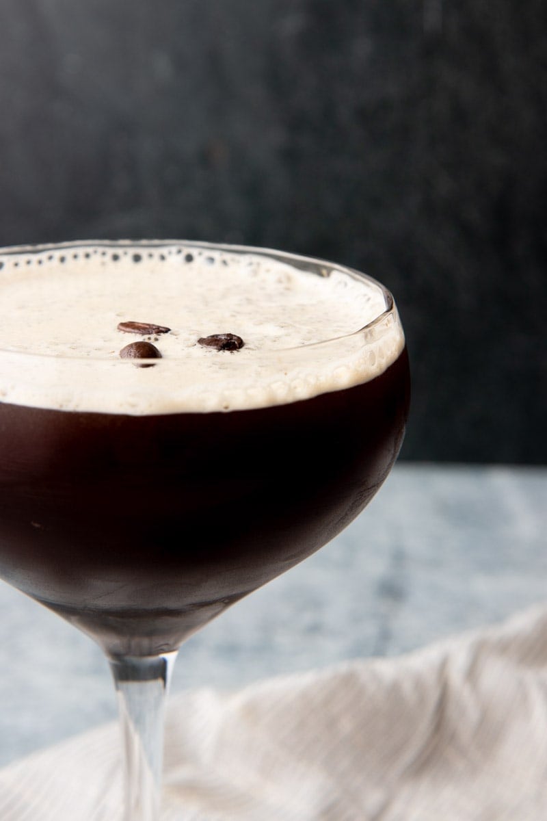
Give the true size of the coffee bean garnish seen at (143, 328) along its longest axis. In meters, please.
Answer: 0.011 m
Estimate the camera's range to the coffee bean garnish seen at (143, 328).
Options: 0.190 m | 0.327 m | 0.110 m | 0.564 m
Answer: 0.327 m
